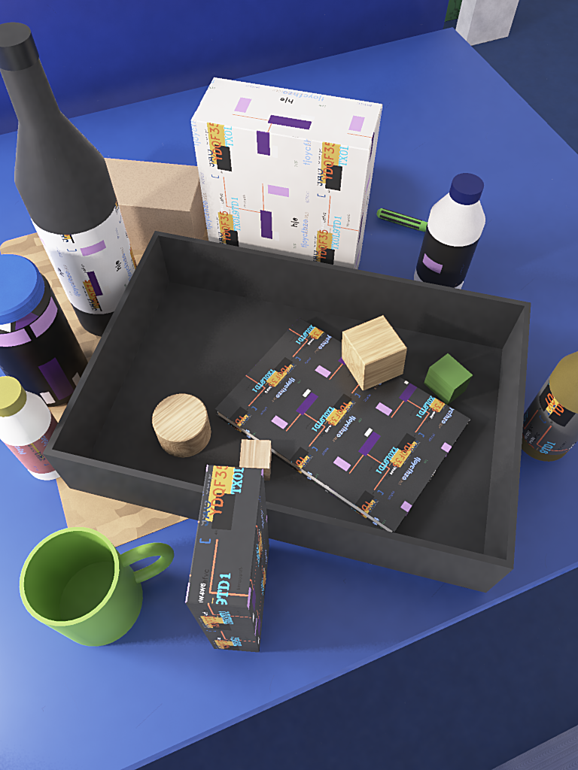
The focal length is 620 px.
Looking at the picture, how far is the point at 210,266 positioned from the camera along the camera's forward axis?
2.164 ft

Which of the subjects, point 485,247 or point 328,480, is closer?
point 328,480

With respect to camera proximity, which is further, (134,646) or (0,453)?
(0,453)

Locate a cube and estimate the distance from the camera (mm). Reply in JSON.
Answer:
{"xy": [373, 353], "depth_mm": 579}

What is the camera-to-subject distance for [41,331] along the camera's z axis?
0.528 meters

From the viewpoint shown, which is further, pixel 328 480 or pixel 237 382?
pixel 237 382

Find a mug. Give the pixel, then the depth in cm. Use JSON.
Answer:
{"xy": [83, 582], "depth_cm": 52.8}

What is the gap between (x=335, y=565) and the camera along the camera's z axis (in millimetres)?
540

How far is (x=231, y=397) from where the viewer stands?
60.8cm

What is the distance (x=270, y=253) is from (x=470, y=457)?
0.916 ft

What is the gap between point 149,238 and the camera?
0.709 m

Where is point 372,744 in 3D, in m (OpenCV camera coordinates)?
(0.172, 0.736, 1.279)

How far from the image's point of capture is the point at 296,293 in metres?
0.662

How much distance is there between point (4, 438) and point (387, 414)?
33.8 cm

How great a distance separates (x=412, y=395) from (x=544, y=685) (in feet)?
3.458

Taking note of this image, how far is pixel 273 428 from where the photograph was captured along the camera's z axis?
590 millimetres

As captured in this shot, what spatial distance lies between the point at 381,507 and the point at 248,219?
0.305 metres

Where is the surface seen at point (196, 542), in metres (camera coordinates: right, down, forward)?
(-0.056, 0.096, 0.379)

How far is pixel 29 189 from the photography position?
0.503 m
